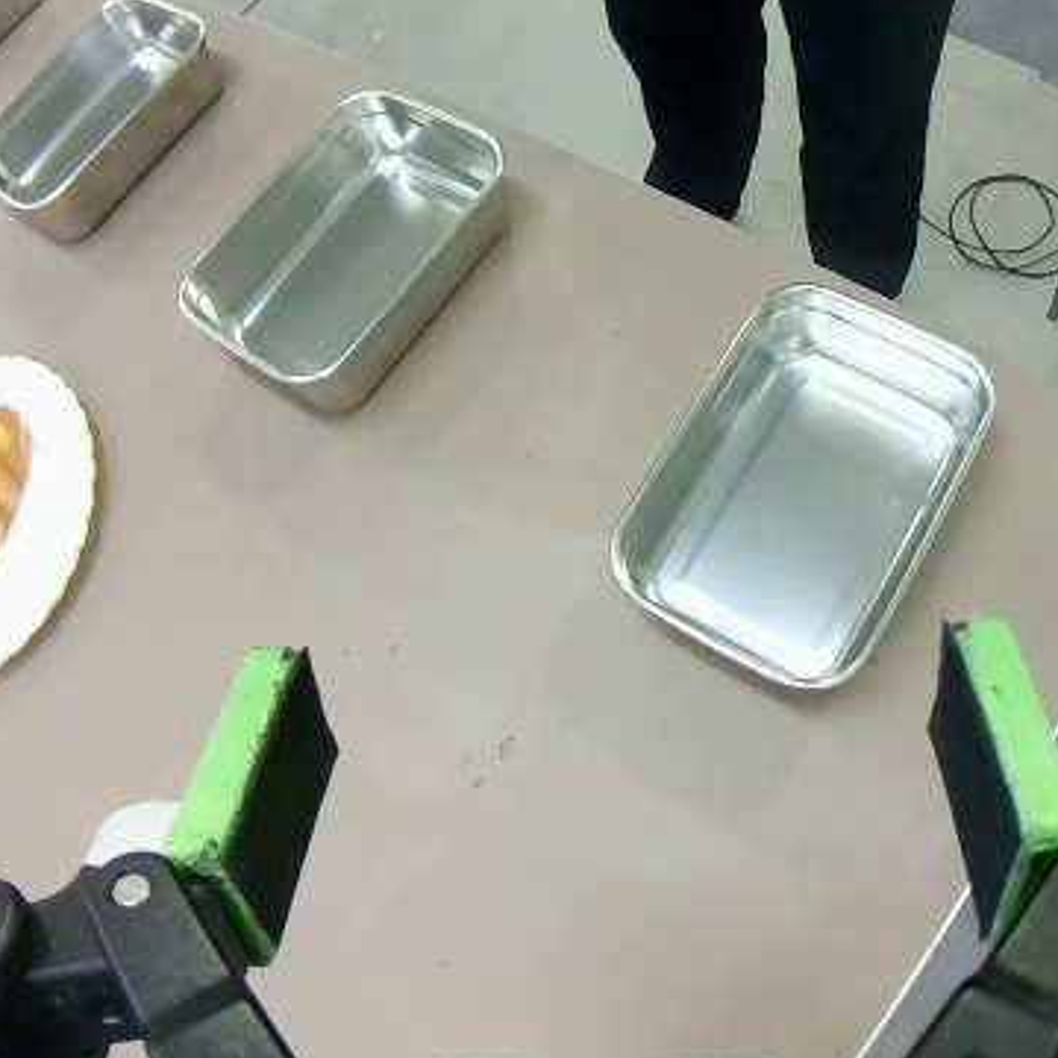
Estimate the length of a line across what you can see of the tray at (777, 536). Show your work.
Actual span ≈ 13.3 cm
Edges: (685, 421), (927, 546)
Span in the image = sqrt((927 - 685)^2 + (546 - 421)^2) = 272 px
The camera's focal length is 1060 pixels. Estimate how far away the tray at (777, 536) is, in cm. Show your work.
Depth = focal length * actual span / span in the image = 1060 * 13.3 / 272 = 51.8 cm
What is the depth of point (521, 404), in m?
0.573
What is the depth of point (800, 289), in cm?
51.2
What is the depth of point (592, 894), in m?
0.459
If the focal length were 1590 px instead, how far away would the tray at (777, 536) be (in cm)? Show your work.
Depth = focal length * actual span / span in the image = 1590 * 13.3 / 272 = 77.7 cm
